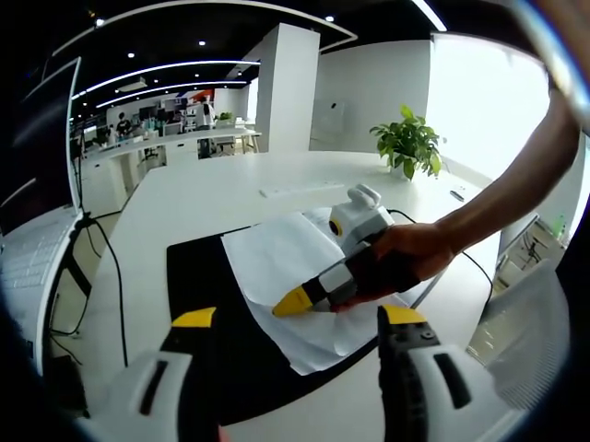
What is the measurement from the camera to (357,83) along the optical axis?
2.505 metres

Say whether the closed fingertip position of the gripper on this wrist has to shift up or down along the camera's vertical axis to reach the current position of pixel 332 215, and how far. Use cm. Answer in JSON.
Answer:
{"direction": "up", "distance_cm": 6.5}

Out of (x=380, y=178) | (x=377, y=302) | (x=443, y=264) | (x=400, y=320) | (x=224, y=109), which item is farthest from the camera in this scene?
(x=224, y=109)

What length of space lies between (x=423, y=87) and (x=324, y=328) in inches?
113.18

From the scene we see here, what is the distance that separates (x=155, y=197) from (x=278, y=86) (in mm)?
2588

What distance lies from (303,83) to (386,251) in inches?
120.88

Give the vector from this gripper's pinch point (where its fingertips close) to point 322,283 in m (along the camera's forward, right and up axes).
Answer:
(0.088, 0.023, -0.010)

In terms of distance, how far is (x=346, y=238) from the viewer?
24.6 cm

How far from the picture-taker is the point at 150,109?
3.501 metres

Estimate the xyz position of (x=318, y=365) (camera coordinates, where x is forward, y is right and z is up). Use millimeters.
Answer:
(167, 22, -157)

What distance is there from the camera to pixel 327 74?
292.6 cm

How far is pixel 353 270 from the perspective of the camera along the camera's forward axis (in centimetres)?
20.2

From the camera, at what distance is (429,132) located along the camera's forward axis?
0.703 metres

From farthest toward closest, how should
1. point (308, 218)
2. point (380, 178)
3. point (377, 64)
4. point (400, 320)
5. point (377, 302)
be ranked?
point (377, 64) > point (380, 178) > point (308, 218) > point (377, 302) > point (400, 320)

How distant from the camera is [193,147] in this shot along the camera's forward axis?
75.50 inches

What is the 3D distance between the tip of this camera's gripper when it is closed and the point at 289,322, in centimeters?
12.1

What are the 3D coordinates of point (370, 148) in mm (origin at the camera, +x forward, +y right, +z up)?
(2710, 1109, 1108)

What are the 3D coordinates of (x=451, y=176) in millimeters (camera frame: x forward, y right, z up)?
(1317, 1379, 399)

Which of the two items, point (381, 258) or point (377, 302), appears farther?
point (377, 302)

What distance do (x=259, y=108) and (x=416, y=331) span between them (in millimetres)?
3285

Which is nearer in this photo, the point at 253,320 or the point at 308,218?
the point at 253,320

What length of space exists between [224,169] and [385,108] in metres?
2.616

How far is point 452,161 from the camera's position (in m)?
1.702

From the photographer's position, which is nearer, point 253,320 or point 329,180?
point 253,320

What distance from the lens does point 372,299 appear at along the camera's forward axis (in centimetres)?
21.9

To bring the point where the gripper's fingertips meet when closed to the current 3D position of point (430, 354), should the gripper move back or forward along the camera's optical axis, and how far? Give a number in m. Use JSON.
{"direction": "back", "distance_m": 0.068}

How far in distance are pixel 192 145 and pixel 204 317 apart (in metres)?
2.349
